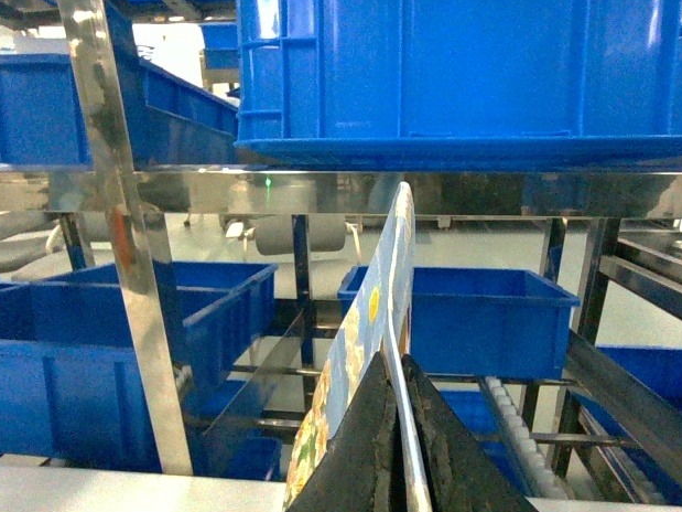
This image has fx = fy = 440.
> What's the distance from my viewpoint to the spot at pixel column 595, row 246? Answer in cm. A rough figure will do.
Maybe 101 centimeters.
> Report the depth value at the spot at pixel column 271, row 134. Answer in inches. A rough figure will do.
It's 14 inches away.
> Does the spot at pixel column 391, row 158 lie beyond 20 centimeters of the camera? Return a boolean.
True
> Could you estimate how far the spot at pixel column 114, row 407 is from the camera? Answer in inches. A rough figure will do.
23 inches, roughly.
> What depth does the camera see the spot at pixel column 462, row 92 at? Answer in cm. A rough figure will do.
About 34 centimeters from the camera.
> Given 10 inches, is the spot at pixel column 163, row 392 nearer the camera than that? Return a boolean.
False
